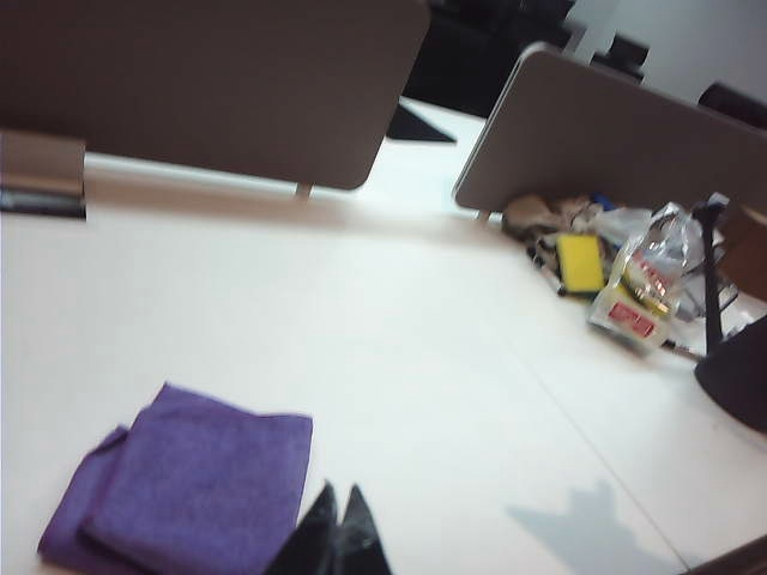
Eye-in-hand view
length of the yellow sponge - 10.6 centimeters
